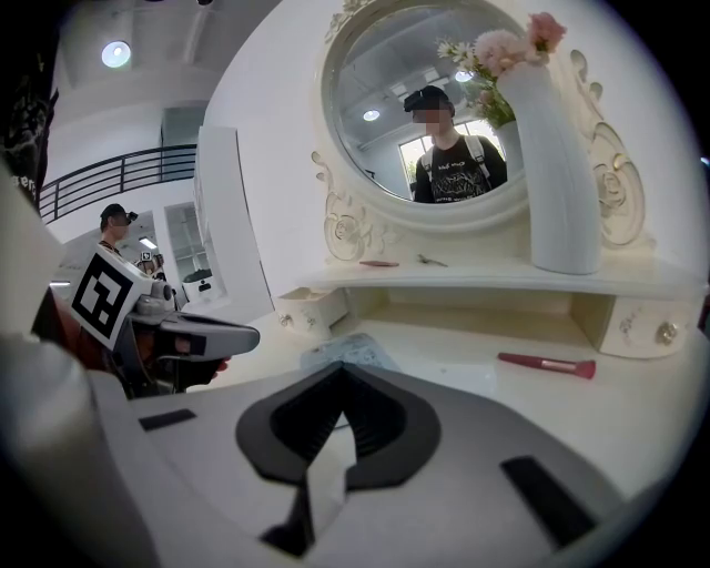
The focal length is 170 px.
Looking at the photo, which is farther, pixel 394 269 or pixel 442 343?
pixel 394 269

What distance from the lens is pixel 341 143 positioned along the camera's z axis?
0.327 meters

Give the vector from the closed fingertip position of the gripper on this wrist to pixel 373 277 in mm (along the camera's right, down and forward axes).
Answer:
(43, -62, 173)

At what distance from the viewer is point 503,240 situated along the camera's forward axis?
20.4 centimetres

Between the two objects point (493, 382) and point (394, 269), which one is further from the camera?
point (394, 269)

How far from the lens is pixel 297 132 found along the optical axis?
0.397 meters

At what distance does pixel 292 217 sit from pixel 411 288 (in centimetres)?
46.9

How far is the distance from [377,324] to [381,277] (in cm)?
8.9

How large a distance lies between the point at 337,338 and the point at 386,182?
0.322 metres

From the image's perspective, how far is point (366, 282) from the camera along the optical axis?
0.269 metres

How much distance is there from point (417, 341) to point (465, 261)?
15.4 centimetres

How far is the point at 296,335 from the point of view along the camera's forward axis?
1.048 feet

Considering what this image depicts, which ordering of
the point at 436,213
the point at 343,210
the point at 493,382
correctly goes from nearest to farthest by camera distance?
the point at 493,382 < the point at 436,213 < the point at 343,210

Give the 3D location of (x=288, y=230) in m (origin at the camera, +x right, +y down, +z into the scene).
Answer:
(-0.238, -0.201, 0.598)

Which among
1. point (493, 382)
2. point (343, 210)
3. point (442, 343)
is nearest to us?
point (493, 382)

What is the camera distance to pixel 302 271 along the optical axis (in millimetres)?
614

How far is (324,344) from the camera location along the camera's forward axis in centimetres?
26.9

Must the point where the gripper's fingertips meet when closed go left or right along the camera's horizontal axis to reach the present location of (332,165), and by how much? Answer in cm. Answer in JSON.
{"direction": "left", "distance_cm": 4.0}

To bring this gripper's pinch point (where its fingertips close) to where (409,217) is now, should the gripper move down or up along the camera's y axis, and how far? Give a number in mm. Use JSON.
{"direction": "up", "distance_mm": 171}

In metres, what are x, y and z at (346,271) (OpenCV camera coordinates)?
(-0.012, -0.027, 0.369)

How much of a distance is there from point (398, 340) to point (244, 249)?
3.281 feet

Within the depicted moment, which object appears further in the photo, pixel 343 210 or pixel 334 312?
pixel 343 210

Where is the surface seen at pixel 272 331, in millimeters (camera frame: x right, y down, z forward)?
(-187, 113, 365)

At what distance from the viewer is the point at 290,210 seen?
1.818ft

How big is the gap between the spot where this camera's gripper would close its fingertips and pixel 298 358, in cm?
17.1

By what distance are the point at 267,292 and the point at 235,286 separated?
0.664ft

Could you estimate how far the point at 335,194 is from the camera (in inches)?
15.06
